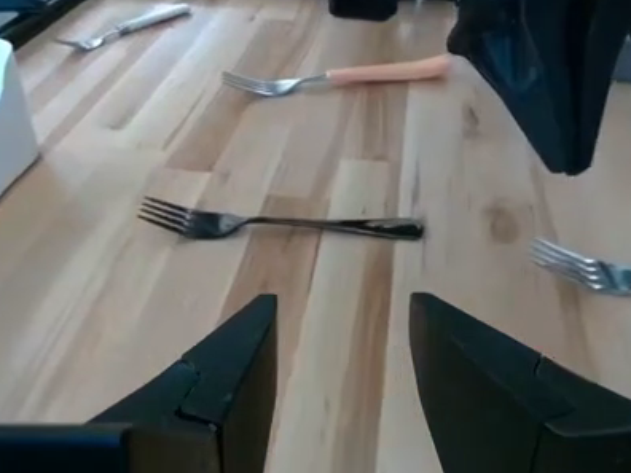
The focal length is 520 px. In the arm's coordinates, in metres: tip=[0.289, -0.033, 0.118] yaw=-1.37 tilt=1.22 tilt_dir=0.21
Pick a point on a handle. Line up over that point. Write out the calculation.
Handle: pixel (431, 67)
Going straight down, the gripper lands: below the picture
Offset right in the picture: about 0.101 m
Offset up in the picture: about 0.372 m
Picture right, in the arm's axes = (cos(yaw), sin(yaw)) = (cos(-1.37), sin(-1.37)) = (0.199, -0.980)
Picture up, in the arm's axes = (-sin(yaw), cos(yaw)) = (0.980, 0.199)
Move = offset right * picture right + offset up * picture up = 0.101 * (0.199, -0.980) + 0.372 * (0.980, 0.199) = (0.385, -0.025) m
Target = tip + move = (0.289, -0.033) + (0.385, -0.025) = (0.674, -0.058) m
Distance to move = sqrt(0.385^2 + (-0.025)^2) = 0.386 m
Lined up already (within 0.02 m)? 0.386 >= 0.02, so no
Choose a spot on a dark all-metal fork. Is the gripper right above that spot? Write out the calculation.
Dark all-metal fork: pixel (199, 225)
Going straight down, the gripper lands: below the picture
Offset right in the picture: about -0.078 m
Offset up in the picture: about 0.179 m
Picture right, in the arm's axes = (cos(yaw), sin(yaw)) = (cos(-1.37), sin(-1.37)) = (0.199, -0.980)
Picture up, in the arm's axes = (-sin(yaw), cos(yaw)) = (0.980, 0.199)
Move = offset right * picture right + offset up * picture up = -0.078 * (0.199, -0.980) + 0.179 * (0.980, 0.199) = (0.160, 0.112) m
Target = tip + move = (0.289, -0.033) + (0.160, 0.112) = (0.449, 0.079) m
Distance to move = sqrt(0.160^2 + 0.112^2) = 0.195 m
Lined up (within 0.02 m)? 0.195 >= 0.02, so no
